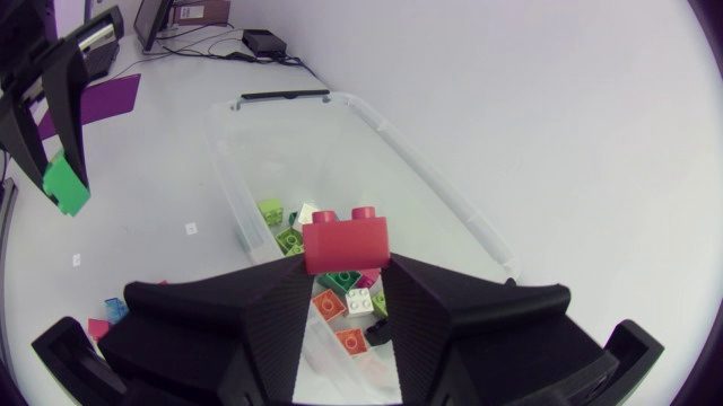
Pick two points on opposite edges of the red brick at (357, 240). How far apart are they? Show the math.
Real size ≈ 3.0 cm
Edges: (303, 244), (387, 238)
Apparent size = sqrt((387 - 303)^2 + (244 - 238)^2) = 84 px
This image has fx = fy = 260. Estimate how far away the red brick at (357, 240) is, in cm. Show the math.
Distance = focal length * real size / apparent size = 260 * 3.0 / 84 = 9.3 cm
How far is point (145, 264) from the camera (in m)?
0.236
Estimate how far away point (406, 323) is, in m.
0.068
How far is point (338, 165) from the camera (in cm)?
34.4
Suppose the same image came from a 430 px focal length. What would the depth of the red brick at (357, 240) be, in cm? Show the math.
Distance = focal length * real size / apparent size = 430 * 3.0 / 84 = 15.4 cm
